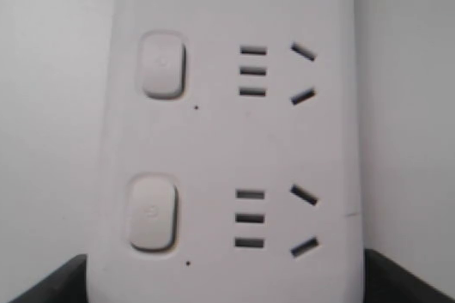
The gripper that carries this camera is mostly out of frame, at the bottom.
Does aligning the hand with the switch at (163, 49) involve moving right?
No
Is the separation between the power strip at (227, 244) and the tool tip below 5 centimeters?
Yes
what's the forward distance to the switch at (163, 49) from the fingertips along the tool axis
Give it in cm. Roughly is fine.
2 centimeters
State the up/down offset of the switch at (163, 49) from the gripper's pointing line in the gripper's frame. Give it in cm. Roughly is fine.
Up 7 centimeters
